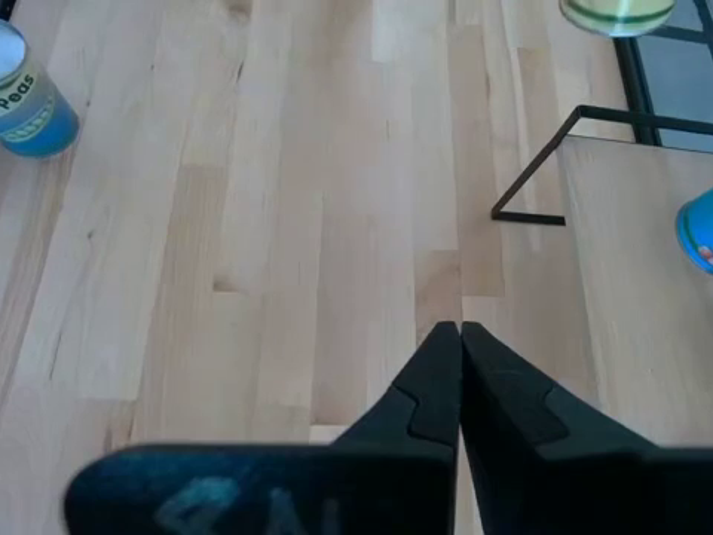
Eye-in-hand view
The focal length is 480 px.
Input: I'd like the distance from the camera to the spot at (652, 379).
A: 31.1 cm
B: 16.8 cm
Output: A: 31.1 cm
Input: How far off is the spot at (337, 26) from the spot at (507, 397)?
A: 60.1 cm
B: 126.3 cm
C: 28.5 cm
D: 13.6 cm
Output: A: 60.1 cm
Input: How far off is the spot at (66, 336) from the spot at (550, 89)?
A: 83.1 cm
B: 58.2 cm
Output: B: 58.2 cm
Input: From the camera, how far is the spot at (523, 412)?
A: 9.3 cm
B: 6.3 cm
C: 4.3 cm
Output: B: 6.3 cm
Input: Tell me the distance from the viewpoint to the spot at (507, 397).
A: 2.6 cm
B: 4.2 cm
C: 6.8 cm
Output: C: 6.8 cm
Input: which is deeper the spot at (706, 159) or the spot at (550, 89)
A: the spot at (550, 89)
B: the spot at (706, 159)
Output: A: the spot at (550, 89)
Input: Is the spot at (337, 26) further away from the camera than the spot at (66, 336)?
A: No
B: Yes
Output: B: Yes
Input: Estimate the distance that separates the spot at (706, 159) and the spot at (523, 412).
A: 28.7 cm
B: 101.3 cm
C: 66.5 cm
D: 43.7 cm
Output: D: 43.7 cm
